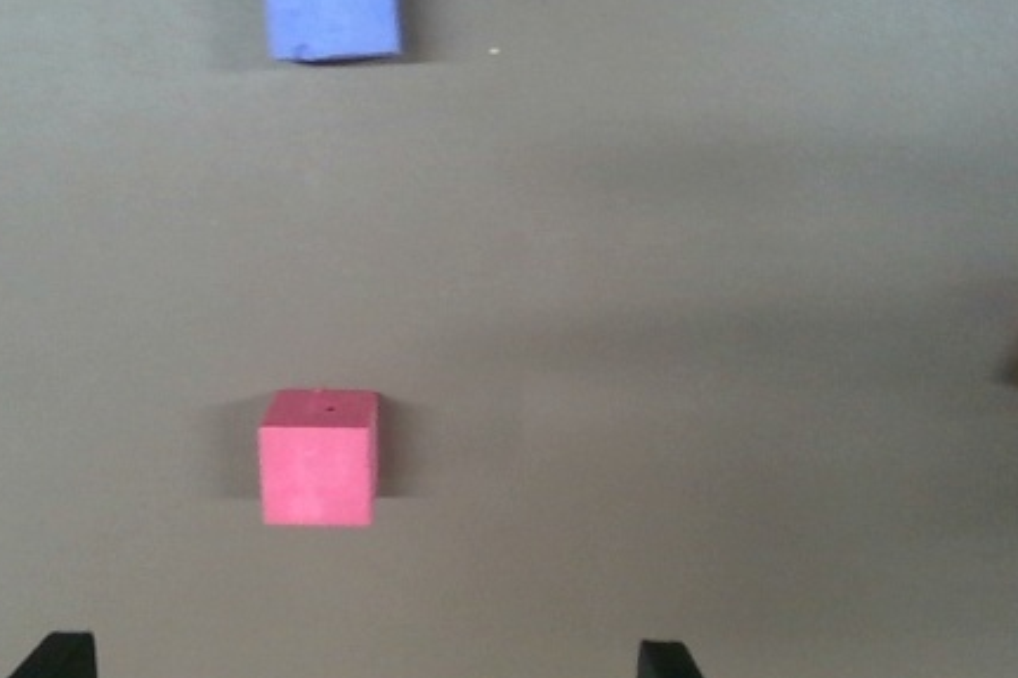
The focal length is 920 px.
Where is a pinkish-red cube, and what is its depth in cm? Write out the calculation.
Pixel: (315, 431)
Edges: (317, 390), (317, 525)
Apparent span = 525 − 390 = 135 px
Real span ≈ 7.8 cm
Distance = focal length × real span ÷ apparent span = 920 × 7.8 ÷ 135 = 53.2 cm
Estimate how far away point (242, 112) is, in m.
0.504
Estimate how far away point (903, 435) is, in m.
0.550
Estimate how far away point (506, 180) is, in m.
0.513
